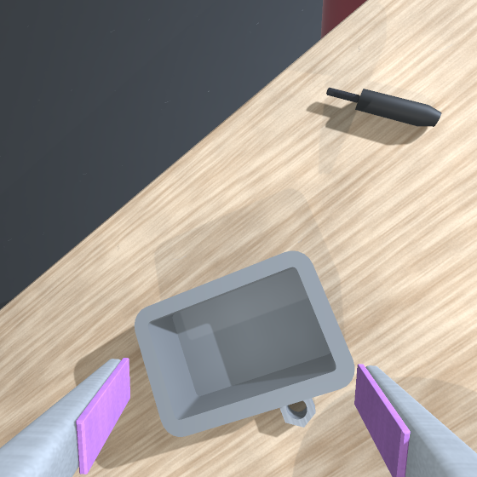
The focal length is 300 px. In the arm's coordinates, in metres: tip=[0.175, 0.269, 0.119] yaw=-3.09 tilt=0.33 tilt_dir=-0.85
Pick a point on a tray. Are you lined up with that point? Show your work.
Tray: at (243, 346)
Going straight down, the gripper lands at: (272, 329)
Error right in the picture ≈ -0.017 m
Error up in the picture ≈ -0.010 m
Picture right, in the arm's axes = (cos(yaw), sin(yaw)) = (cos(-3.09), sin(-3.09)) = (-0.999, -0.052)
Picture up, in the arm's axes = (-sin(yaw), cos(yaw)) = (0.052, -0.999)
Move = error right * picture right + error up * picture up = -0.017 * (-0.999, -0.052) + (-0.010) * (0.052, -0.999) = (0.016, 0.011) m
Target = tip + move = (0.175, 0.269) + (0.016, 0.011) = (0.191, 0.280) m
Distance to move = sqrt(0.016^2 + 0.011^2) = 0.019 m
Lined up (within 0.02 m)? 0.019 < 0.02, so yes
